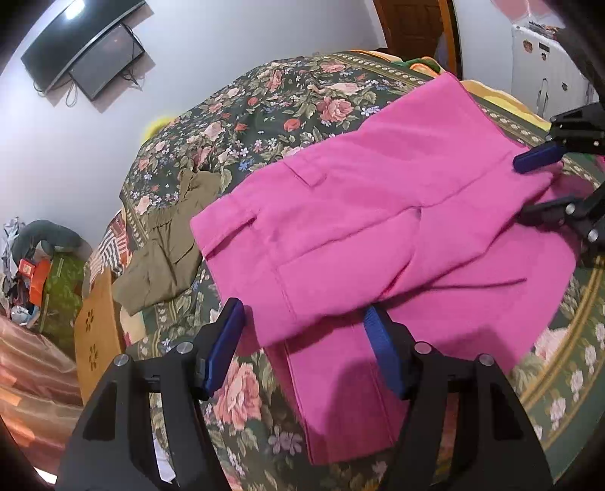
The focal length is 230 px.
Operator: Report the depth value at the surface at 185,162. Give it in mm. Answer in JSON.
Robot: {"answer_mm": 487}
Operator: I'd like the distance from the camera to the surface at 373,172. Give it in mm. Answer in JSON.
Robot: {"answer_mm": 169}
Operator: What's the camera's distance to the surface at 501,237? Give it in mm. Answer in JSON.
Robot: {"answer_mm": 115}
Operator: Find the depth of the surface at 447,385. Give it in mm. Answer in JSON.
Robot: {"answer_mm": 52}
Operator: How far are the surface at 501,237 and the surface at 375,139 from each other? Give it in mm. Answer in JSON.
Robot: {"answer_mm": 142}
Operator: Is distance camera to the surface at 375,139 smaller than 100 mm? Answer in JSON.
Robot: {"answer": false}
